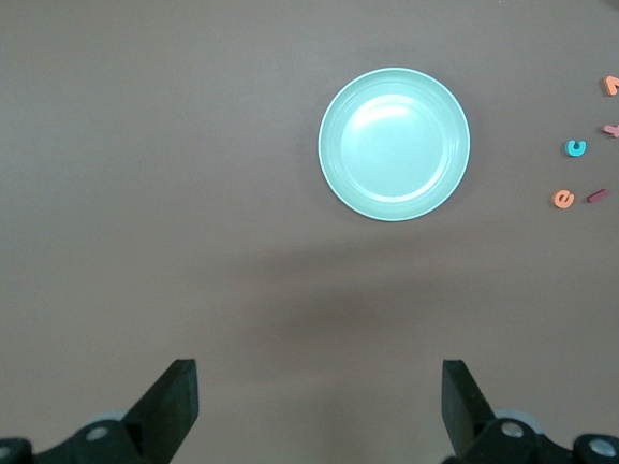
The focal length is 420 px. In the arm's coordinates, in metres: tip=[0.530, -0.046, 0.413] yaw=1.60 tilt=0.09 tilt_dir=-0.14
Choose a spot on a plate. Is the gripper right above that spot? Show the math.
Plate: pixel (394, 131)
Where the gripper would land: (343, 204)
Error right in the image ≈ 0.070 m
Error up in the image ≈ 0.096 m
Image right, in the arm's axes = (cos(yaw), sin(yaw)) = (cos(1.60), sin(1.60)) = (-0.029, 1.000)
Image up, in the arm's axes = (-sin(yaw), cos(yaw)) = (-1.000, -0.029)
Move = error right · image right + error up · image up = 0.070 · (-0.029, 1.000) + 0.096 · (-1.000, -0.029) = (-0.098, 0.067) m
New position = tip + move = (0.530, -0.046) + (-0.098, 0.067) = (0.432, 0.021) m
Length of the move = √((-0.098)² + 0.067²) = 0.119 m
Lined up (within 0.02 m)? 0.119 ≥ 0.02, so no
